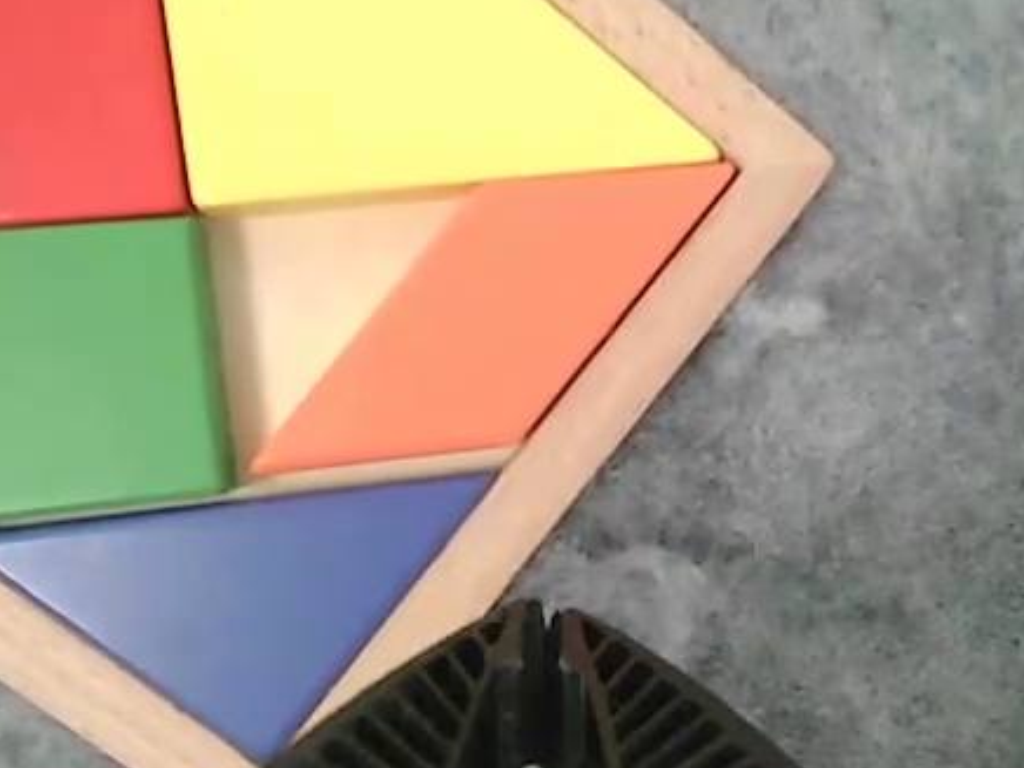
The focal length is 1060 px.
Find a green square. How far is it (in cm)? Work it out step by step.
Location: (57, 365)
Endpoints: (44, 225), (77, 512)
Size in the image = sqrt((77 - 44)**2 + (512 - 225)**2) = 289 px
Real size ~ 3.6 cm
Distance from the camera = focal length * real size / size in the image = 1060 * 3.6 / 289 = 13.2 cm
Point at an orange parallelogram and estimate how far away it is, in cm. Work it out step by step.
Location: (506, 301)
Endpoints: (416, 260), (568, 382)
Size in the image = sqrt((568 - 416)**2 + (382 - 260)**2) = 195 px
Real size ~ 2.6 cm
Distance from the camera = focal length * real size / size in the image = 1060 * 2.6 / 195 = 14.1 cm
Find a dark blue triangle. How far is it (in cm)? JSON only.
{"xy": [233, 583], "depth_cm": 14.0}
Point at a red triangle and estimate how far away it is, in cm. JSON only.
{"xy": [1, 59], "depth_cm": 13.3}
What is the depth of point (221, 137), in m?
0.138
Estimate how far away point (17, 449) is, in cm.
13.4
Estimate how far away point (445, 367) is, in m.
0.144
